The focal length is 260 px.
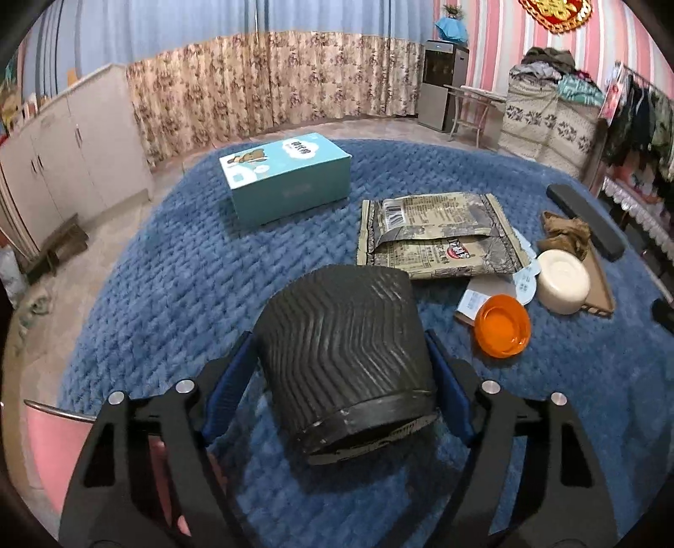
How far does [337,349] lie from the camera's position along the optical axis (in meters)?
0.087

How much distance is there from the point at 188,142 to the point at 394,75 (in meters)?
2.114

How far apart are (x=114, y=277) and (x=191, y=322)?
0.113 meters

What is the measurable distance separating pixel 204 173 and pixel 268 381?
299 millimetres

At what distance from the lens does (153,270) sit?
178 mm

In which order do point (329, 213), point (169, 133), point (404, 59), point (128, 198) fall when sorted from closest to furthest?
point (329, 213) → point (128, 198) → point (169, 133) → point (404, 59)

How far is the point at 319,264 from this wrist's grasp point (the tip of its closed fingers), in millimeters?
69

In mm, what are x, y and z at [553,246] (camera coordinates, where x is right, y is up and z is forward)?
(202, 20, 180)

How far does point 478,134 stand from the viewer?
6.618ft

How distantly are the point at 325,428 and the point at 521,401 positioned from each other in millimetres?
67

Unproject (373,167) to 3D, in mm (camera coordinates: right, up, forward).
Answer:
(44, 120, 291)

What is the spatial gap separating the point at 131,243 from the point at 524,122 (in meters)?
2.316

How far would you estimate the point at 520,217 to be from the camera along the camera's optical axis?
0.800 ft

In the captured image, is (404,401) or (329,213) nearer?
(404,401)

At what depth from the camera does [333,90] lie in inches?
80.92

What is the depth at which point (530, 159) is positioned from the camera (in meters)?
1.483

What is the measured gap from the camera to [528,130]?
1.380m

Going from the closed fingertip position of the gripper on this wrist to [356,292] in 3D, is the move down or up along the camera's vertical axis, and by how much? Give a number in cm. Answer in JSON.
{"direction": "up", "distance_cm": 2.5}

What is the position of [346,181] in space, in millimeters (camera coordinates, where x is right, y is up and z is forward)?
(9, 81, 235)

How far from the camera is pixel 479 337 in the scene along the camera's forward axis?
13.6 cm

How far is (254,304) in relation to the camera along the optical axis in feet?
0.531

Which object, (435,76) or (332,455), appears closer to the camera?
(332,455)

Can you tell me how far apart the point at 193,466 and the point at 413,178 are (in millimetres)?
308

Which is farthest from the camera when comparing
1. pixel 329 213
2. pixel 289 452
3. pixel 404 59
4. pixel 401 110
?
pixel 401 110

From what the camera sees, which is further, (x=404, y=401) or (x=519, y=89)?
(x=519, y=89)

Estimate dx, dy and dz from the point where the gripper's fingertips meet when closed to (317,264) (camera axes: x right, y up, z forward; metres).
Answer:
(-0.013, 0.038, 0.057)

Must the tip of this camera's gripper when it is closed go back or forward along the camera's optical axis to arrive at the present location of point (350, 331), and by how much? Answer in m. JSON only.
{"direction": "back", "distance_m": 0.039}
